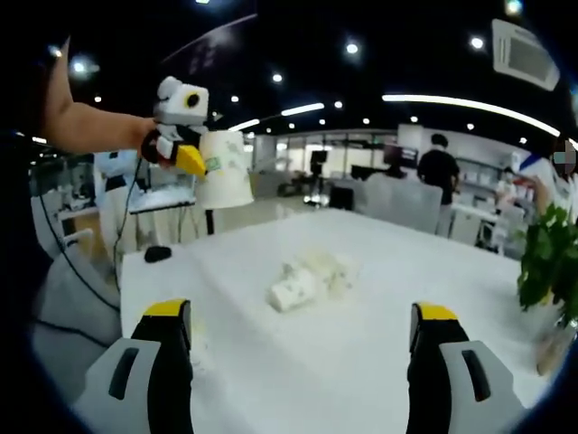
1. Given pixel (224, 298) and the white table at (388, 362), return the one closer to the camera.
white table at (388, 362)
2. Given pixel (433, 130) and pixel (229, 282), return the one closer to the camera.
pixel (229, 282)
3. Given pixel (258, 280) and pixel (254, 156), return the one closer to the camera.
pixel (258, 280)
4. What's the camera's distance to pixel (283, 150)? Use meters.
5.83
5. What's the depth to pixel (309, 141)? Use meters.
5.74
